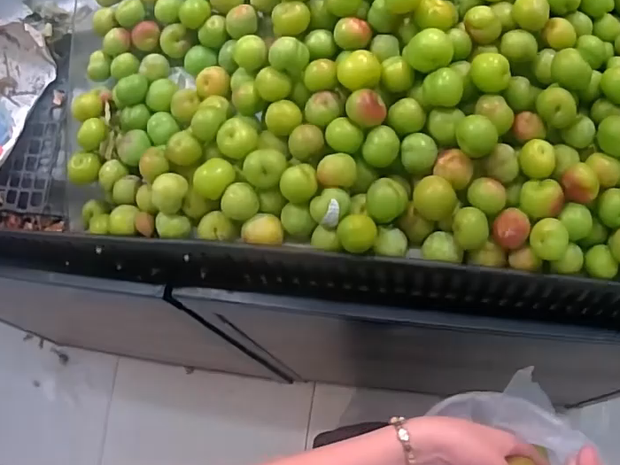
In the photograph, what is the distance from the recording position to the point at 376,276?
57.0cm

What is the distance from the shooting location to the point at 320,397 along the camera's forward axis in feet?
4.40

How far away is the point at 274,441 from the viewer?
1.34 metres

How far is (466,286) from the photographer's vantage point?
1.816ft

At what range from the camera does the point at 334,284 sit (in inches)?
24.17

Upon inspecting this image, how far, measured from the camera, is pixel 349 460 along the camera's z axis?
41.0 cm

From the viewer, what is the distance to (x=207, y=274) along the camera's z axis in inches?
24.53
